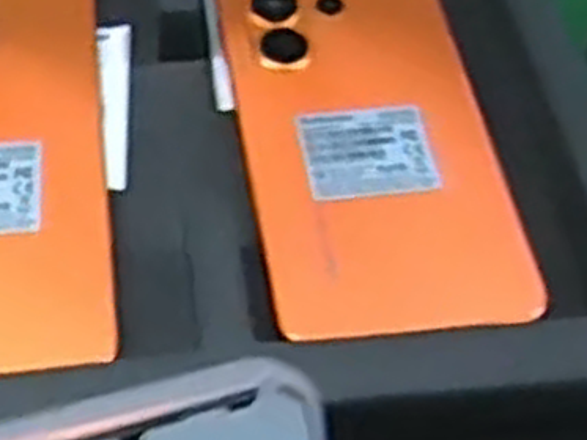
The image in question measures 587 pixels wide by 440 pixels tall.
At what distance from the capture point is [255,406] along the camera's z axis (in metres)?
0.213

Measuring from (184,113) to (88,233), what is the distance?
64 mm

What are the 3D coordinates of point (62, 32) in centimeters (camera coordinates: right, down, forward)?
(-7.8, -6.3, 39.1)

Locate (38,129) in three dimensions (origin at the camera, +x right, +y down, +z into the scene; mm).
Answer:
(-79, -28, 362)

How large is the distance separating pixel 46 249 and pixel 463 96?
14.1 cm

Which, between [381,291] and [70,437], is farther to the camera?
[381,291]

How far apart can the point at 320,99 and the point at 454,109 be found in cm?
4.3

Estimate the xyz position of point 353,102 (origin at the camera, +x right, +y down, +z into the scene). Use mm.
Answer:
(19, -38, 374)

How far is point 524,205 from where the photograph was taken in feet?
1.202

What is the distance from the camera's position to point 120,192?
361 millimetres

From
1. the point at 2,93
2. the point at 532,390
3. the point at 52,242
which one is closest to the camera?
the point at 532,390

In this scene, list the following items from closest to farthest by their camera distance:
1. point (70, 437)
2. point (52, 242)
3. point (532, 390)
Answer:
point (70, 437), point (532, 390), point (52, 242)

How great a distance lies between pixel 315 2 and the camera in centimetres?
40.3

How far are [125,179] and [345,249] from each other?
7.5 cm

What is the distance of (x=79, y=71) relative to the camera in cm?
38.2

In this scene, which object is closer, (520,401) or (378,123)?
(520,401)

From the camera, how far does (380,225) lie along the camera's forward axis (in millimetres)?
348

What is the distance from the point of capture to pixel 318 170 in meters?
0.358

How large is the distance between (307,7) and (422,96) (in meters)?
0.055

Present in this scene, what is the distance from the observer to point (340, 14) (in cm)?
39.8

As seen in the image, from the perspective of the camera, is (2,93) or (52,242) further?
(2,93)

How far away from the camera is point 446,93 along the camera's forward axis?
1.236ft

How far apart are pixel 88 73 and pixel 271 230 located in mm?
88
